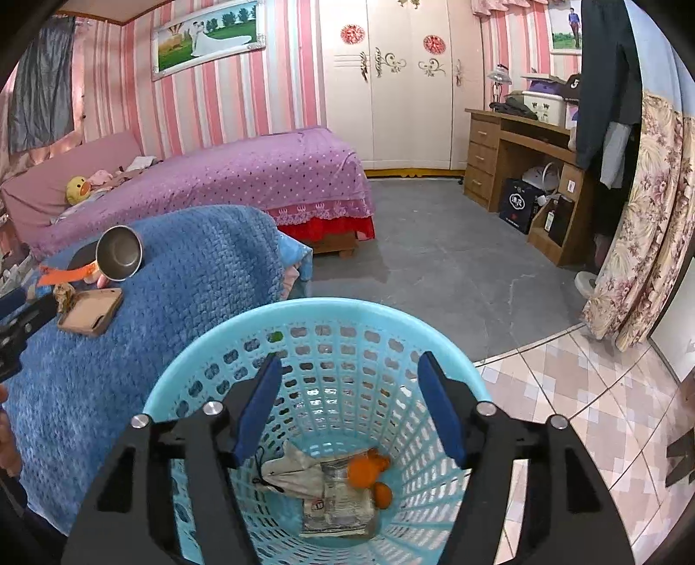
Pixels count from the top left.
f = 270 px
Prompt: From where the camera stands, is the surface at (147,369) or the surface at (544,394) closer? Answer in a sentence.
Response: The surface at (147,369) and the surface at (544,394) differ in depth, and the closer of them is the surface at (147,369).

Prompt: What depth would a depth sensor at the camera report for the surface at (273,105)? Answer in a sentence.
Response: Measured from the camera, the surface at (273,105) is 228.3 cm away.

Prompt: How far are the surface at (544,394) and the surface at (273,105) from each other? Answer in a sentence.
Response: The actual distance between the surface at (544,394) and the surface at (273,105) is close to 311.5 cm.

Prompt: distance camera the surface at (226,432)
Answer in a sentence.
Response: The range from the camera to the surface at (226,432) is 6.4 cm.

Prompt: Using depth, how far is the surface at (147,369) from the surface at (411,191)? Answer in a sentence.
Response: The straight-line distance between the surface at (147,369) and the surface at (411,191) is 217.5 cm.

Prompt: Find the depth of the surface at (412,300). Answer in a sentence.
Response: From where the picture was taken, the surface at (412,300) is about 99.6 cm away.

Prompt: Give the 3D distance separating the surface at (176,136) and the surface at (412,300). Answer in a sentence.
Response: The distance from the surface at (176,136) to the surface at (412,300) is 303.4 cm.

